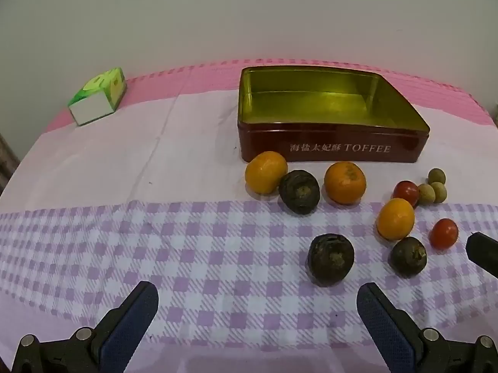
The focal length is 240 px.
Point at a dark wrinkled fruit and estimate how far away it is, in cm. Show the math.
Position in the image: (299, 189)
Endpoints: (285, 174), (314, 208)
Size in pixels = sqrt((314 - 285)**2 + (208 - 174)**2) = 45 px
True size ~ 4.0 cm
Distance = focal length * true size / size in pixels = 240 * 4.0 / 45 = 21.3 cm
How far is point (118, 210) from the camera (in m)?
0.228
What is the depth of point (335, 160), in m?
0.252
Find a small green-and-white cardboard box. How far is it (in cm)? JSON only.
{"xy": [99, 97], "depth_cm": 33.7}
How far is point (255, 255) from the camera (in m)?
0.195
